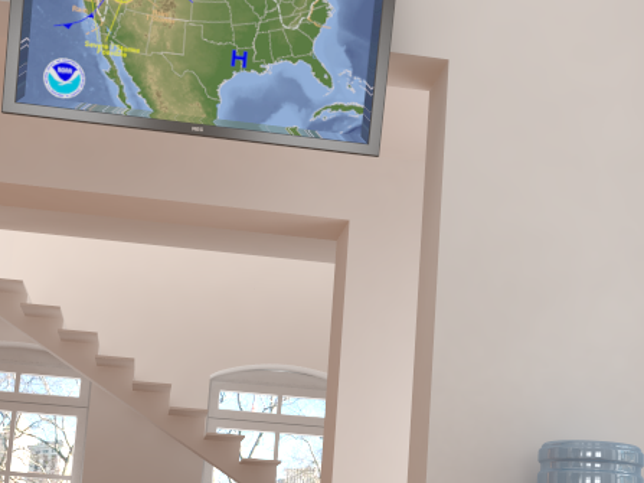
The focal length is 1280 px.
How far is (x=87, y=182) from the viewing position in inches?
286

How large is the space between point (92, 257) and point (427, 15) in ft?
21.6

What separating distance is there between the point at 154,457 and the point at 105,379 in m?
0.97

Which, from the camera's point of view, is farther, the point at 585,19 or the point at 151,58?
the point at 585,19

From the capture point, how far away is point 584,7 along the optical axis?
5.21 m

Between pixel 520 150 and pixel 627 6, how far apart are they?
785 millimetres

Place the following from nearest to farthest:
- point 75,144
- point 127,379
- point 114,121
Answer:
point 114,121 < point 75,144 < point 127,379

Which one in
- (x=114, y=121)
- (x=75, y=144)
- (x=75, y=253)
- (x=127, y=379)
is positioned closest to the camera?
(x=114, y=121)

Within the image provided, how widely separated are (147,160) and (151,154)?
0.14 ft

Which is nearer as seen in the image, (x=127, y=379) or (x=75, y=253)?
(x=127, y=379)

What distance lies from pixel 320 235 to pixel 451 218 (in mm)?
2945

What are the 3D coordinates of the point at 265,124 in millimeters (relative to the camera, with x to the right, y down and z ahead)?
(-208, -432, 4828)

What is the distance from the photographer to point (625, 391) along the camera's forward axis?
15.9 feet

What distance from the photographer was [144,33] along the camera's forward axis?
477 cm

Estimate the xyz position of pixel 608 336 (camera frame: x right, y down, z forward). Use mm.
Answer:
(1109, 367, 4893)

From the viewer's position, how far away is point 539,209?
16.3 feet

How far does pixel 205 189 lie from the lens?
24.1ft

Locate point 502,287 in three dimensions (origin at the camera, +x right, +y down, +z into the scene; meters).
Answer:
(0.69, 0.18, 4.88)

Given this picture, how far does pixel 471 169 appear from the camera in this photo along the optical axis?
4.98 meters

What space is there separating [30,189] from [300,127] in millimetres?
2915

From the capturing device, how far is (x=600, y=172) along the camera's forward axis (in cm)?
505

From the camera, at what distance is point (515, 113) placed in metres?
5.06

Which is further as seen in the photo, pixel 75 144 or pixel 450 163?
pixel 75 144
